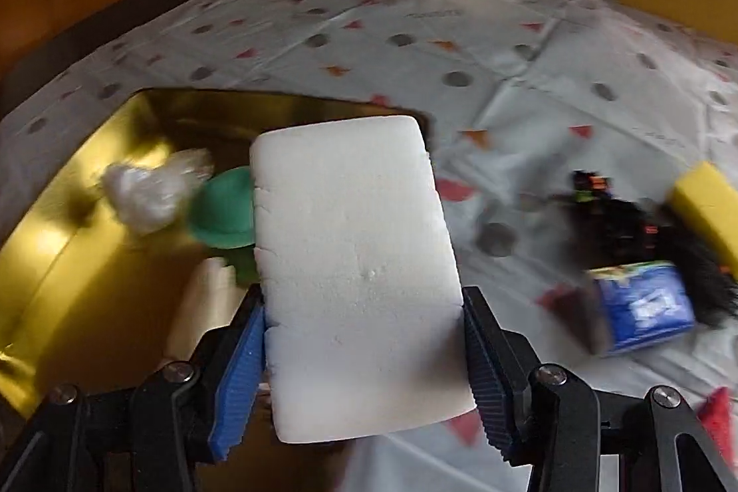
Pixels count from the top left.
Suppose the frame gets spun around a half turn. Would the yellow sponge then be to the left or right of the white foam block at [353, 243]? left
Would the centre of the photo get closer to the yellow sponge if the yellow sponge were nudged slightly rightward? no
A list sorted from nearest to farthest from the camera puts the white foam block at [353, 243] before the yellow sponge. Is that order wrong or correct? correct
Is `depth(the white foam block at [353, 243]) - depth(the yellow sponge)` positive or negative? negative
